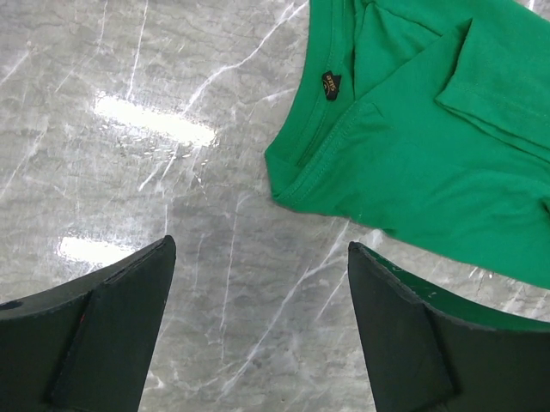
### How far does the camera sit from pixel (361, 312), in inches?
around 5.0 in

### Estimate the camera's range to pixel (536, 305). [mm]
around 311 mm

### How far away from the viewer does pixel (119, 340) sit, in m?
around 0.097 m

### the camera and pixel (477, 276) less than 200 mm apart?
nope

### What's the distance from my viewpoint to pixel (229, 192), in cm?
around 23.5 cm

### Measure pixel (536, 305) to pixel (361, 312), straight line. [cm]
around 28.6 cm

